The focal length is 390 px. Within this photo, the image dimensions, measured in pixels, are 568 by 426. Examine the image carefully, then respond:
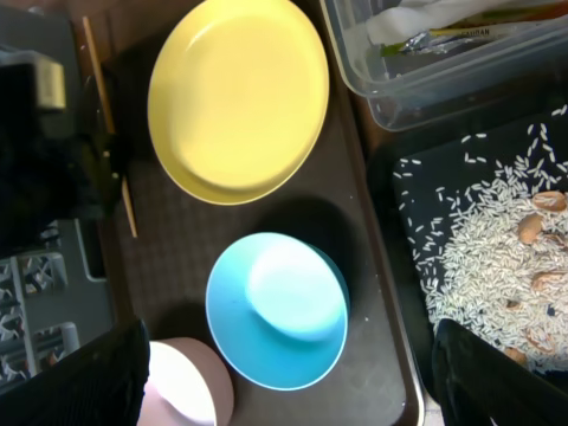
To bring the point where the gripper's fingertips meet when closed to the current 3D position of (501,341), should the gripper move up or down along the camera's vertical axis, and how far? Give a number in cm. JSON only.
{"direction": "down", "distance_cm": 5.5}

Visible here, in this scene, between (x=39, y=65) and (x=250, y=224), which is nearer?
(x=39, y=65)

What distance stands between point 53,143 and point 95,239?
16.0 cm

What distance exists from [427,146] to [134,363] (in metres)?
0.25

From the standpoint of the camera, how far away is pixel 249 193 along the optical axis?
34.1cm

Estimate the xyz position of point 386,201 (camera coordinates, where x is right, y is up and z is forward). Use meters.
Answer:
(0.078, 0.009, 0.291)

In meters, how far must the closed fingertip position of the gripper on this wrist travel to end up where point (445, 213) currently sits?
0.22

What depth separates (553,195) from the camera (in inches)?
9.69

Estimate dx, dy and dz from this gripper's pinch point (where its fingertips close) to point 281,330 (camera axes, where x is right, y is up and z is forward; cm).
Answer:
(-0.3, -6.8, 24.2)

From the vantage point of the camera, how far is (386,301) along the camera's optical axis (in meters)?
0.30

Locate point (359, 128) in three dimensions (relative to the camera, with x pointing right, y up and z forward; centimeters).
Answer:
(5.9, 6.7, 30.2)

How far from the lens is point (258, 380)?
0.30 m

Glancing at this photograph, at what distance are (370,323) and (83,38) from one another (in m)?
0.44

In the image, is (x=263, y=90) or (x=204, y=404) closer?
(x=263, y=90)

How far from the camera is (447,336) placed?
0.274 ft

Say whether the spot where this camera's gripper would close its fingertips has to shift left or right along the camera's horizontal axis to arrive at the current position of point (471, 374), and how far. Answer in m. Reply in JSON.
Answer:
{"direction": "right", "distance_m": 0.034}

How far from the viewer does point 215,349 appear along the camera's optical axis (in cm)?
37.0

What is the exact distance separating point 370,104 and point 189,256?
8.72 inches

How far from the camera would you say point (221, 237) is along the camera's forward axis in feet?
1.19

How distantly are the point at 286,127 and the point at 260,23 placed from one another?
97mm

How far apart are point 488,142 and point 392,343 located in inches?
6.47

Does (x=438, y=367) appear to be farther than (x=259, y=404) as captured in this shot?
No

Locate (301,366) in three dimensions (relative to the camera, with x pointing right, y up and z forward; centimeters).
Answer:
(1.4, -12.2, 30.5)

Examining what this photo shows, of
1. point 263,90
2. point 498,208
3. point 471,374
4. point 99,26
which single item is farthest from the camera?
point 99,26

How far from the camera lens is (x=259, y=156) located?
1.120 ft

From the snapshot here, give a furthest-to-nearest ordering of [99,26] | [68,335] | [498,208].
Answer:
[99,26]
[68,335]
[498,208]

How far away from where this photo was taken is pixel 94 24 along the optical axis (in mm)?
437
